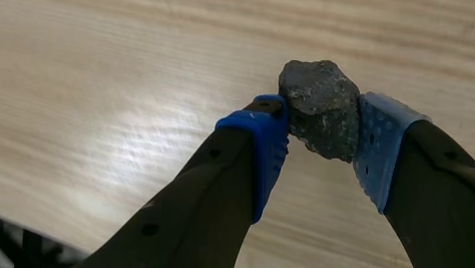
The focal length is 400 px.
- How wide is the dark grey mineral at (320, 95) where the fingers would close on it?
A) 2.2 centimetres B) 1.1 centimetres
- A
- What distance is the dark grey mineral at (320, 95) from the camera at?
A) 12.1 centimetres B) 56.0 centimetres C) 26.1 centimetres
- A
